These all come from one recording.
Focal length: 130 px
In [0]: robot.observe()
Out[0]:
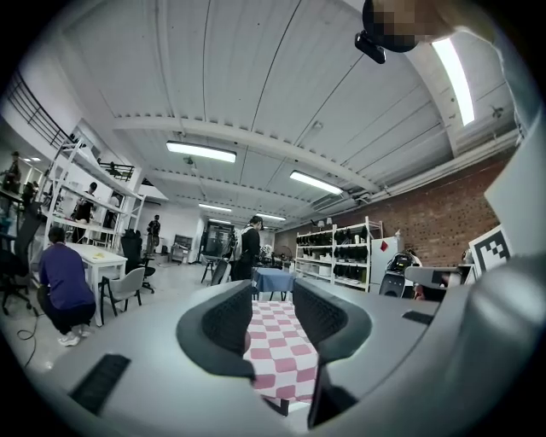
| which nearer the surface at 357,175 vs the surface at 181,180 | surface at 357,175 |
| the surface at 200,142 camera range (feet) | 6.5 |
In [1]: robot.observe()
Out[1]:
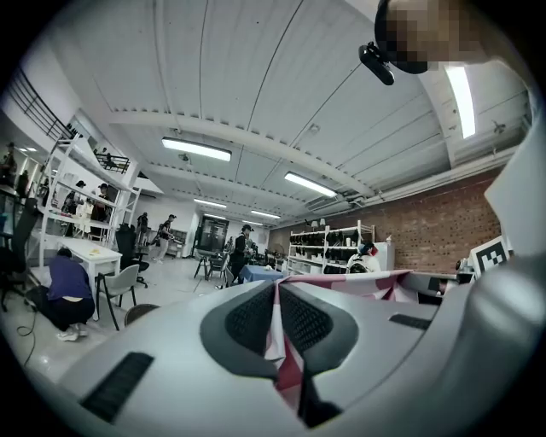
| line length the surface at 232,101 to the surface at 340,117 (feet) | 4.5 |
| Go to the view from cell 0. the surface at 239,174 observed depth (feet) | 9.8 |
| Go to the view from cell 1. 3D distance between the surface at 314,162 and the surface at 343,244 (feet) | 6.8 |
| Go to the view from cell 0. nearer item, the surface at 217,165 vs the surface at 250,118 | surface at 250,118 |
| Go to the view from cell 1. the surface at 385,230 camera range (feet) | 7.7 |
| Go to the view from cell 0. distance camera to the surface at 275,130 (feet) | 5.6 |
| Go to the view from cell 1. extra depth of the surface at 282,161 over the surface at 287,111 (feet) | 3.4 |
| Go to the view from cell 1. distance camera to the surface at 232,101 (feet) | 4.1 |
